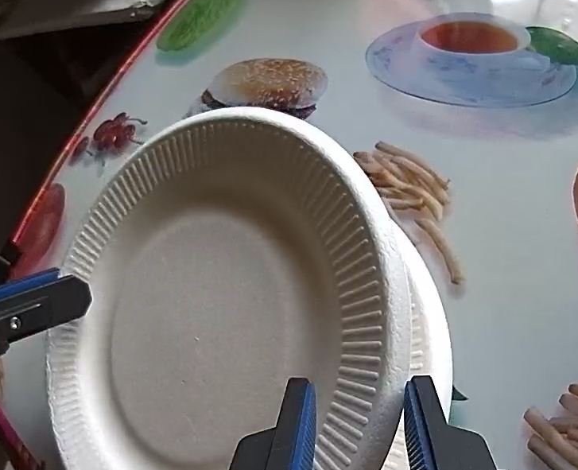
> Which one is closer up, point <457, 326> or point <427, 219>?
From the camera's viewpoint, the closer of point <457, 326> and point <427, 219> is point <457, 326>.
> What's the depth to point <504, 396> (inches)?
The image puts point <504, 396> at a depth of 5.7 inches.
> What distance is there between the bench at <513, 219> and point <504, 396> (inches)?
Point <504, 396> lies at a distance from the bench at <513, 219> of about 2.7 inches.
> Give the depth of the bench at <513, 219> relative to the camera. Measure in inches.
The estimated depth of the bench at <513, 219> from the camera is 6.8 inches.
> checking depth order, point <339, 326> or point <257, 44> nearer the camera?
When point <339, 326> and point <257, 44> are compared by distance to the camera, the closer is point <339, 326>.
